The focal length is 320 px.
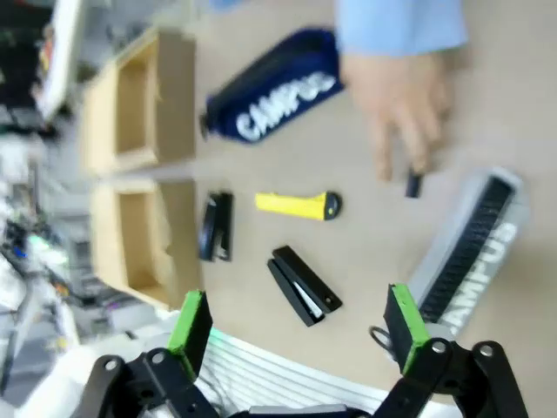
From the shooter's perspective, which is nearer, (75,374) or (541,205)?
(541,205)

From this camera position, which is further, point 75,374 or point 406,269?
point 75,374

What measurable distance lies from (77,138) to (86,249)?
6.726 feet

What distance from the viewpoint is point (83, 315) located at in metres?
2.011

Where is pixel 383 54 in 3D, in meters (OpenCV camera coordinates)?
(0.088, -0.135, 0.233)

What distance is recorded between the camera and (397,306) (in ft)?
0.384

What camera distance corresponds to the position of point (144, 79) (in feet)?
2.177

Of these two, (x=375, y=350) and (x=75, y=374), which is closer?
(x=375, y=350)

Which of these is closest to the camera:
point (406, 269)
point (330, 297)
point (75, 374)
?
point (406, 269)

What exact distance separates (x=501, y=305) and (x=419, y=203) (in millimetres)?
155

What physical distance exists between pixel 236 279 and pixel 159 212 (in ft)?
0.590

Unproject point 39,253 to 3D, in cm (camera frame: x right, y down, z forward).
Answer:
(-174.9, 28.0, 185.2)

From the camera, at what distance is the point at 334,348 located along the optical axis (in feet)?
1.412

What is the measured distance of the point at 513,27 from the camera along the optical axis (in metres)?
0.238

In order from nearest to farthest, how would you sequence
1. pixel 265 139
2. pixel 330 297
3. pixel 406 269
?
pixel 406 269
pixel 330 297
pixel 265 139

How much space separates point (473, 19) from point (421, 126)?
17.0 cm

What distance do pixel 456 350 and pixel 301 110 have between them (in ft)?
1.228

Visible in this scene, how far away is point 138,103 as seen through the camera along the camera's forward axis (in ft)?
2.191

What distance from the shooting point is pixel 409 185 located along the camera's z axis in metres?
0.339

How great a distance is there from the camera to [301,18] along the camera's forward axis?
1.330 ft

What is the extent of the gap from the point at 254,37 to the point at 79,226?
209.0cm

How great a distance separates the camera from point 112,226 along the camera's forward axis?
66.4 centimetres

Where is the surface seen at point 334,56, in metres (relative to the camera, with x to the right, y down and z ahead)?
(0.065, -0.184, 0.332)
